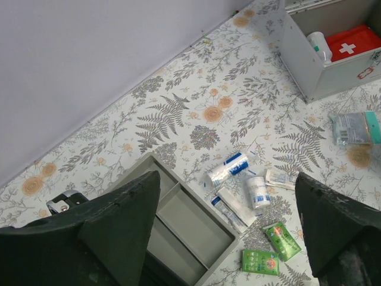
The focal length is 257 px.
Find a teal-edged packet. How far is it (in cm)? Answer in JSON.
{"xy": [355, 127], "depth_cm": 52.5}
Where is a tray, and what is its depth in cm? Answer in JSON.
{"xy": [190, 220], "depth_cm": 46.7}
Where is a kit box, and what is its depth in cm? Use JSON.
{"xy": [333, 77], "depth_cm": 50.5}
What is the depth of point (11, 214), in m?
0.478
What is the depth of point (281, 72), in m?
0.605
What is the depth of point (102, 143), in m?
0.537
